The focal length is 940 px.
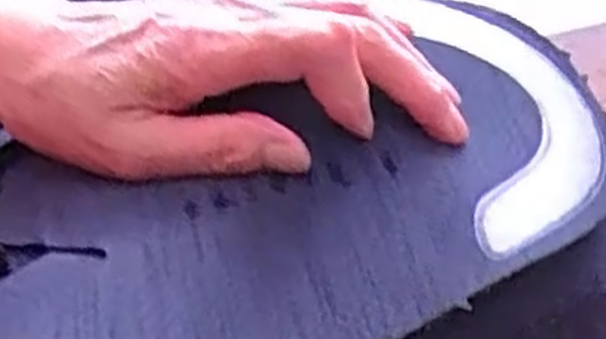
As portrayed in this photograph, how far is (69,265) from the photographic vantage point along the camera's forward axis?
1.009 feet

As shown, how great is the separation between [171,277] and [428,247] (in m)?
0.082

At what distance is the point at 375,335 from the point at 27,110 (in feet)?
0.460

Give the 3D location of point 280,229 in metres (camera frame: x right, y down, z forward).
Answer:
(-0.007, 0.020, 0.310)

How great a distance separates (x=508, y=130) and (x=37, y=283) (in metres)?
0.178

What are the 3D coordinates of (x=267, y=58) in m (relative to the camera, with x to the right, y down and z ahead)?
(-0.011, -0.035, 0.308)

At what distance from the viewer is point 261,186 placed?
0.321 m

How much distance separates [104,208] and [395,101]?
0.106 meters

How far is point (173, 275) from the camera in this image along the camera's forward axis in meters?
0.293

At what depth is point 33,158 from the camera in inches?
14.53

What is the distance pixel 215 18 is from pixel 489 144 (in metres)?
0.111

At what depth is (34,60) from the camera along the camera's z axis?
13.20 inches

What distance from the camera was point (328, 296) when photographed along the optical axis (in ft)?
0.970

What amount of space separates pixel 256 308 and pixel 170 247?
35 millimetres

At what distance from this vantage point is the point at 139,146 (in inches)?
12.71

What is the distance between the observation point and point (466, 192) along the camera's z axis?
1.081 feet

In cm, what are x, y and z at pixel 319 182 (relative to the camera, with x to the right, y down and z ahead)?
(0.6, 0.4, 32.2)

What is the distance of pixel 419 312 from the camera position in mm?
297
